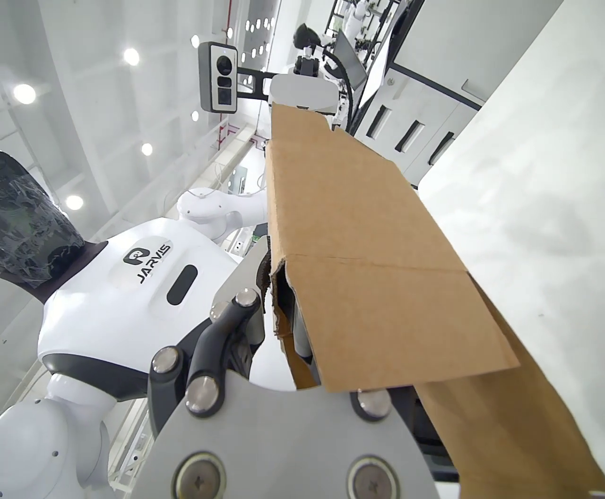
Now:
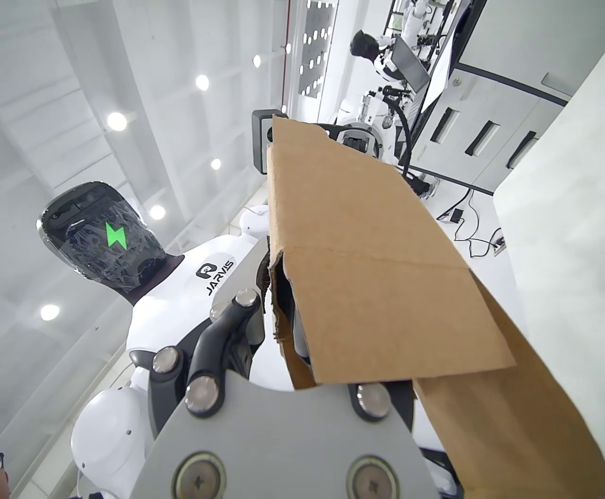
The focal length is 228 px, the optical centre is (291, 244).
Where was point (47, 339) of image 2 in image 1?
out of view
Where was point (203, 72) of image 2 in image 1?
[133, 45]
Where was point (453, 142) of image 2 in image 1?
[385, 139]
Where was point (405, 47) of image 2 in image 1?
[347, 44]
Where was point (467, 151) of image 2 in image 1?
[396, 147]
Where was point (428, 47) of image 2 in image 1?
[365, 51]
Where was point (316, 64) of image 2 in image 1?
[259, 54]
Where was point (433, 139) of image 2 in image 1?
[368, 134]
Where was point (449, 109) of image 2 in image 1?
[383, 107]
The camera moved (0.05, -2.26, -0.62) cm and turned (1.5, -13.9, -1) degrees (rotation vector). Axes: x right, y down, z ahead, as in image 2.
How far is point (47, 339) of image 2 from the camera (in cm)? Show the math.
Same point in image 1: out of view, so can't triangulate
Depth by eye: about 282.1 cm
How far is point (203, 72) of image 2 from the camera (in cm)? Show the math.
Same point in image 1: (133, 45)
Lens distortion: too large to triangulate
Depth by eye: about 407.1 cm
